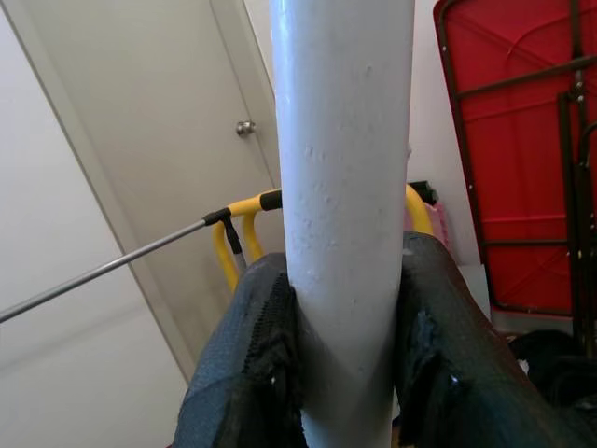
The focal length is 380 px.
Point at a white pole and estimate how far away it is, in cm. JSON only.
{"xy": [342, 51], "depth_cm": 5.8}
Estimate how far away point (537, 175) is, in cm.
85.6
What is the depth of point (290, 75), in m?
0.061
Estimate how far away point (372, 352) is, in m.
0.072
